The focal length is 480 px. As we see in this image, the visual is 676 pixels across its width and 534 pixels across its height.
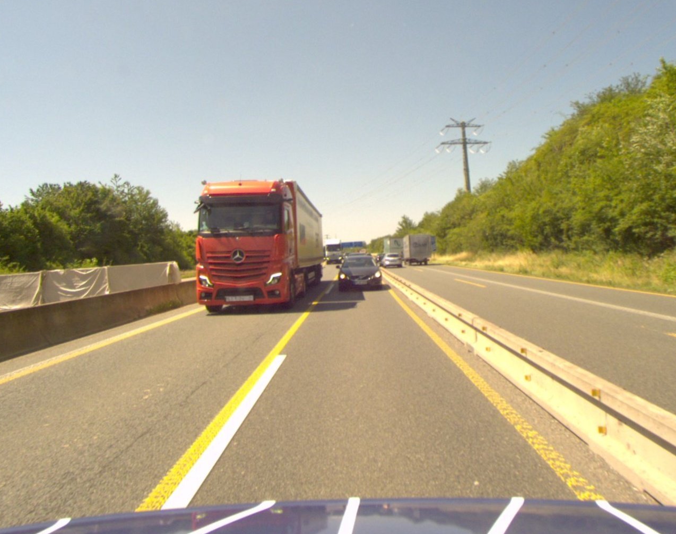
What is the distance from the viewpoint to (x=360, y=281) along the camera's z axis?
20.1 m

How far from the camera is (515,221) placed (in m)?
36.1

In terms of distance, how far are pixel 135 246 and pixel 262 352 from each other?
219 feet

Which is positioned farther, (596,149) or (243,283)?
(596,149)

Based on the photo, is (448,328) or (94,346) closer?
(448,328)

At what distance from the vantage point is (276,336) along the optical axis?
396 inches

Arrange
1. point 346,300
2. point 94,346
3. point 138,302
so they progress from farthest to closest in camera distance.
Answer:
point 346,300 → point 138,302 → point 94,346

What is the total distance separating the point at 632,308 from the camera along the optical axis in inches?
467

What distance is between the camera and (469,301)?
1527cm

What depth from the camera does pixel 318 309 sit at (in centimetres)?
1459

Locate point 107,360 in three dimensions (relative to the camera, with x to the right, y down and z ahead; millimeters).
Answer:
(-3970, 1600, 8552)

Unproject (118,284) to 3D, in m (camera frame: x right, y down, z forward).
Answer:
(-11.45, 0.92, 25.75)

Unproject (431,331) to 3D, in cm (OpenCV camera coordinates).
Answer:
(194, 132, 996)

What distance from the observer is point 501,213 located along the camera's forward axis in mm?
39833

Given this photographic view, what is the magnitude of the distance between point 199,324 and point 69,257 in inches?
1934

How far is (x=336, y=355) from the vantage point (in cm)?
795

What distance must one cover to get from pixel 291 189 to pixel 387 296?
5.43 metres

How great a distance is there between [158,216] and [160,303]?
206 feet

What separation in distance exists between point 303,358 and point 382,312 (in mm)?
5711

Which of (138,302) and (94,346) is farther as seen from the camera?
(138,302)

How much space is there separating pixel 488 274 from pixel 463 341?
22.4 metres

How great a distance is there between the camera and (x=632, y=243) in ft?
72.6

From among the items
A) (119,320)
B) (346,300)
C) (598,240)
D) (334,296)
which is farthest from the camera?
(598,240)
